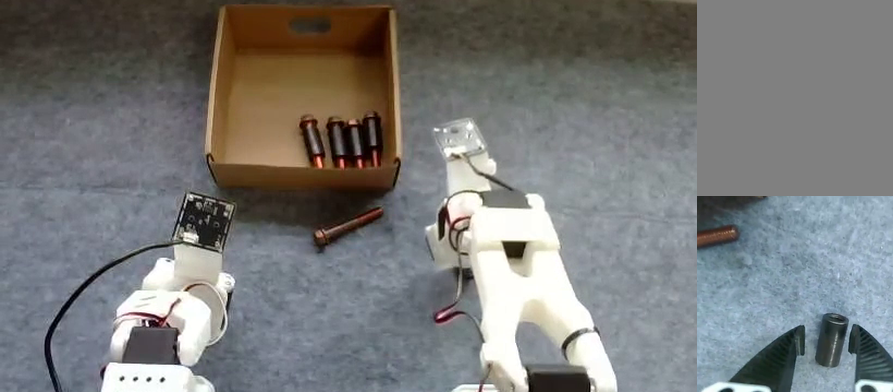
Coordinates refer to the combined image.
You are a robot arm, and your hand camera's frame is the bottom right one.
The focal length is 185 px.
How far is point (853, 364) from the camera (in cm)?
14.7
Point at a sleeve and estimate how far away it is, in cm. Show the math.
Location: (831, 339)
Edge pixels: (825, 366), (836, 314)
Size in the image = √((836 − 825)² + (366 − 314)²) = 53 px
Physical size ≈ 3.6 cm
Depth = focal length × physical size / size in the image = 185 × 3.6 / 53 = 12.6 cm
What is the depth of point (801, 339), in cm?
11.4
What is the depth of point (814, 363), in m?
0.145
